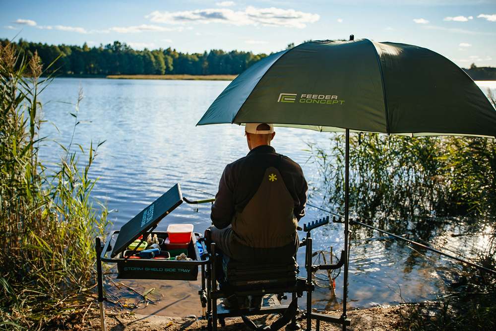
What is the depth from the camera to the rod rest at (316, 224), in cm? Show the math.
Edge pixels: (303, 229), (328, 220)
Real size across the line of sight ≈ 18.5 cm
Size in pixels = √((328 - 303)² + (229 - 220)²) = 27 px
Focal length ≈ 450 px
Distance from the camera = focal length · real size / size in pixels = 450 · 18.5 / 27 = 308.3 cm
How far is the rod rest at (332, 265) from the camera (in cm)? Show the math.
Edge pixels: (312, 272), (345, 254)
Real size across the line of sight ≈ 25.2 cm
Size in pixels = √((345 - 312)² + (272 - 254)²) = 38 px
Distance from the camera = focal length · real size / size in pixels = 450 · 25.2 / 38 = 298.4 cm
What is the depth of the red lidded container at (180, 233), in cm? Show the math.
Edge pixels: (166, 231), (193, 231)
Real size across the line of sight ≈ 18.3 cm
Size in pixels = 193 - 166 = 27 px
Distance from the camera = focal length · real size / size in pixels = 450 · 18.3 / 27 = 305.0 cm
